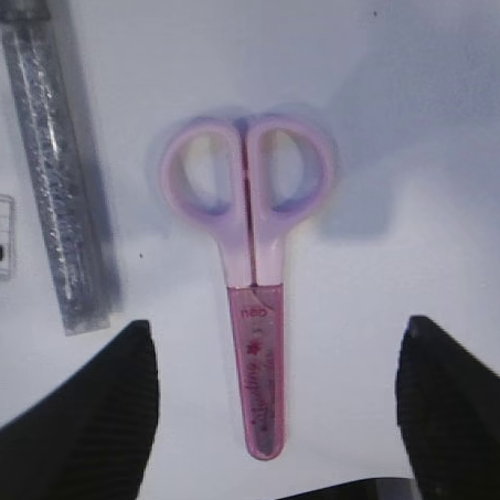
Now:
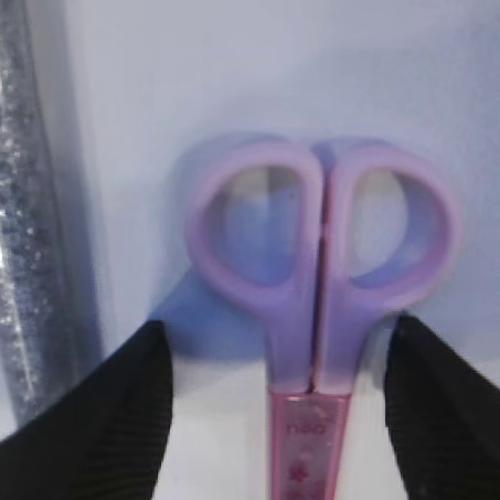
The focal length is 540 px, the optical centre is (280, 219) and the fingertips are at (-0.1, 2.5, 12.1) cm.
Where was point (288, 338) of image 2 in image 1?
[233, 247]
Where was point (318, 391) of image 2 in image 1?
[258, 284]
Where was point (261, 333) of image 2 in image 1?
[216, 248]
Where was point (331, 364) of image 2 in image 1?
[264, 265]
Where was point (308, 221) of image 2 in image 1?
[235, 168]
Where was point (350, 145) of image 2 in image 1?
[257, 116]
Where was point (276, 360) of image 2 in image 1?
[228, 265]
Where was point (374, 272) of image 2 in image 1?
[287, 200]
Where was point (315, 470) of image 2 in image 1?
[265, 344]
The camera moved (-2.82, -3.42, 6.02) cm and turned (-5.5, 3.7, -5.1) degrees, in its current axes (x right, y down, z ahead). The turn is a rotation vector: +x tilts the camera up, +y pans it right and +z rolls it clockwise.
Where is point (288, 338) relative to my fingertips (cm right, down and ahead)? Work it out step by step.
In image 1: (233, 247)
Lens distortion: small
Without the rotation = (233, 247) rotated by (5.5, -3.7, 5.1) degrees = (198, 189)
Disparity in y = 189 - 338 = -149 px
Pixels from centre = 189 - 219 = -30 px
Depth = (focal length · move down - pixels from centre · move ahead) / disparity = (540 · (-3.42) - (-30) · 6.02) / (-149) = (-1846.8 - (-180.6)) / (-149) = -1666.2 / (-149) = 11.2 cm
Right of the camera = (x - centre x) · depth / focal length = (288 - 280) · 11.2 / 540 = 0.2 cm
Down from the camera = (y - centre y) · depth / focal length = (338 - 219) · 11.2 / 540 = 2.5 cm
From the fingertips = (right, down, depth) - fingertips = (0.2, 2.5, 11.2) - (-0.1, 2.5, 12.1) = (0.3, 0.0, -0.9) cm
Would the fingertips close on that exact spot? yes
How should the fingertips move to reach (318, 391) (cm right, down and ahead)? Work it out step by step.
In image 1: (258, 284)
Lens distortion: small
Without the rotation = (258, 284) rotated by (5.5, -3.7, 5.1) degrees = (220, 228)
Disparity in y = 228 - 391 = -163 px
Pixels from centre = 228 - 219 = 9 px
Depth = (focal length · move down - pixels from centre · move ahead) / disparity = (540 · (-3.42) - 9 · 6.02) / (-163) = (-1846.8 - 54.18) / (-163) = -1900.98 / (-163) = 11.7 cm
Right of the camera = (x - centre x) · depth / focal length = (318 - 280) · 11.7 / 540 = 0.8 cm
Down from the camera = (y - centre y) · depth / focal length = (391 - 219) · 11.7 / 540 = 3.7 cm
From the fingertips = (right, down, depth) - fingertips = (0.8, 3.7, 11.7) - (-0.1, 2.5, 12.1) = (0.9, 1.2, -0.4) cm
Would the fingertips close on that exact spot? yes
